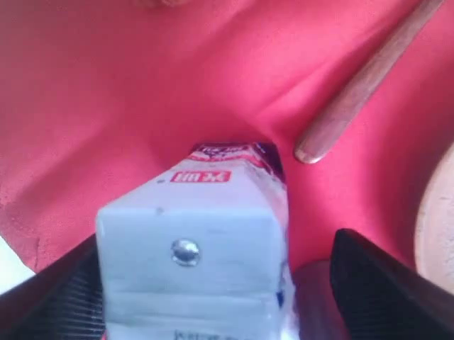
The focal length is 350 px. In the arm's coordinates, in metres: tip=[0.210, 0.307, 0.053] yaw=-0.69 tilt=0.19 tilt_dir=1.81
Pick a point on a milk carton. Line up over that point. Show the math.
Milk carton: at (206, 241)
Where the gripper would land: (230, 253)
Error right in the picture ≈ -0.001 m
Error up in the picture ≈ 0.022 m
Picture right, in the arm's axes = (cos(yaw), sin(yaw)) = (cos(-0.69), sin(-0.69)) = (0.771, -0.637)
Picture up, in the arm's axes = (-sin(yaw), cos(yaw)) = (0.637, 0.771)
Move = error right × picture right + error up × picture up = -0.001 × (0.771, -0.637) + 0.022 × (0.637, 0.771) = (0.013, 0.018) m
New position = tip + move = (0.210, 0.307) + (0.013, 0.018) = (0.223, 0.325) m
Distance to move = √(0.013² + 0.018²) = 0.022 m
Lined up before the move (within 0.02 m)? 0.022 ≥ 0.02, so no
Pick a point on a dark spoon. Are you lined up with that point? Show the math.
Dark spoon: at (362, 93)
Where the gripper would land: (230, 253)
Error right in the picture ≈ 0.052 m
Error up in the picture ≈ 0.051 m
Picture right, in the arm's axes = (cos(yaw), sin(yaw)) = (cos(-0.69), sin(-0.69)) = (0.771, -0.637)
Picture up, in the arm's axes = (-sin(yaw), cos(yaw)) = (0.637, 0.771)
Move = error right × picture right + error up × picture up = 0.052 × (0.771, -0.637) + 0.051 × (0.637, 0.771) = (0.073, 0.006) m
New position = tip + move = (0.210, 0.307) + (0.073, 0.006) = (0.283, 0.313) m
Distance to move = √(0.073² + 0.006²) = 0.073 m
Lined up (within 0.02 m)? 0.073 ≥ 0.02, so no
